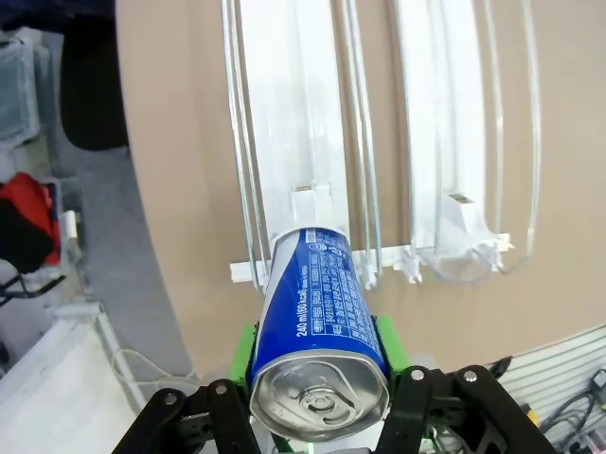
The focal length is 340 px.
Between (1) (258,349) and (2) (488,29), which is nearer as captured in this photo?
(1) (258,349)

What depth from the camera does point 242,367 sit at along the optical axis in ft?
0.383

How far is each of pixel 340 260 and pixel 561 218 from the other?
25.6 cm

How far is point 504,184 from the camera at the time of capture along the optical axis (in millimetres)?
262

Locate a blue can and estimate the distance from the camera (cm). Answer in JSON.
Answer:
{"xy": [321, 326], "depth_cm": 11.5}

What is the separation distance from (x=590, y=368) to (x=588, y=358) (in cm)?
4.1

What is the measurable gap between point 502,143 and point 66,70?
3.111 feet

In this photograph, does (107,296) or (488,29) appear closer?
(488,29)

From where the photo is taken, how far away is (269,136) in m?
0.240

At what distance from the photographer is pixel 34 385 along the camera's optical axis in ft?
2.913

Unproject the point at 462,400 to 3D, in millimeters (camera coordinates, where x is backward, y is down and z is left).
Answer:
(-92, 49, -48)

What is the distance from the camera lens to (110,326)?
4.386ft

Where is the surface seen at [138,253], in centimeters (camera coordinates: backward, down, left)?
(-124.0, 3.9, 67.6)

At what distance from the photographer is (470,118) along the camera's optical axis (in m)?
0.237

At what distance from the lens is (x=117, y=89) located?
2.185 ft

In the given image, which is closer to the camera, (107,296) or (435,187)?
(435,187)

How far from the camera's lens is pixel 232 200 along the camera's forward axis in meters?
0.262

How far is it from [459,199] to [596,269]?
0.233 m
